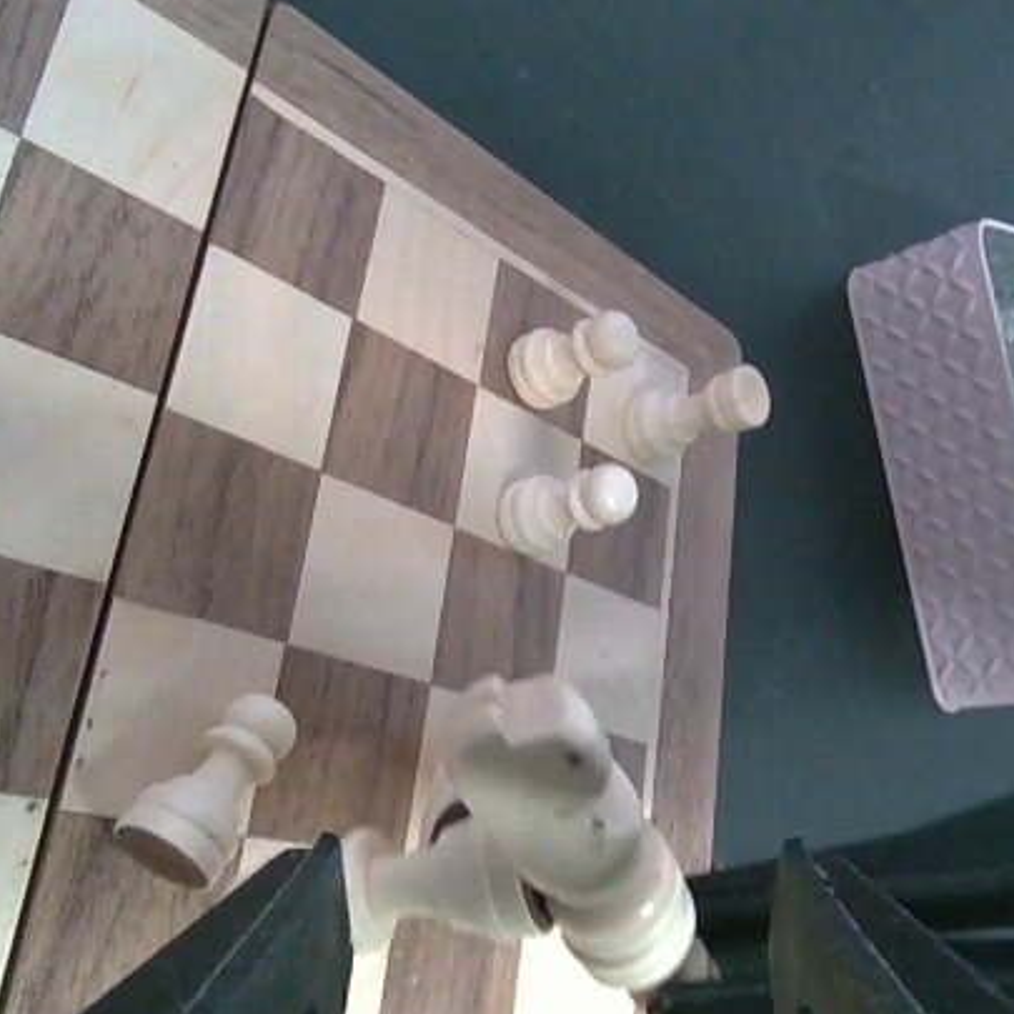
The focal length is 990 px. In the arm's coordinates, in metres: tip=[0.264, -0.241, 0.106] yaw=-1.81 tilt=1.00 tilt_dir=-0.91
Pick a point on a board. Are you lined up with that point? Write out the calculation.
Board: pixel (138, 444)
Where the gripper would land if it went straight down: (517, 900)
Error right in the image ≈ -0.021 m
Error up in the image ≈ 0.063 m
Image right, in the arm's axes = (cos(yaw), sin(yaw)) = (cos(-1.81), sin(-1.81)) = (-0.237, -0.972)
Image up, in the arm's axes = (-sin(yaw), cos(yaw)) = (0.972, -0.237)
Move = error right × image right + error up × image up = -0.021 × (-0.237, -0.972) + 0.063 × (0.972, -0.237) = (0.066, 0.005) m
New position = tip + move = (0.264, -0.241) + (0.066, 0.005) = (0.330, -0.236) m
Distance to move = √(0.066² + 0.005²) = 0.066 m
Lined up (within 0.02 m)? 0.066 ≥ 0.02, so no
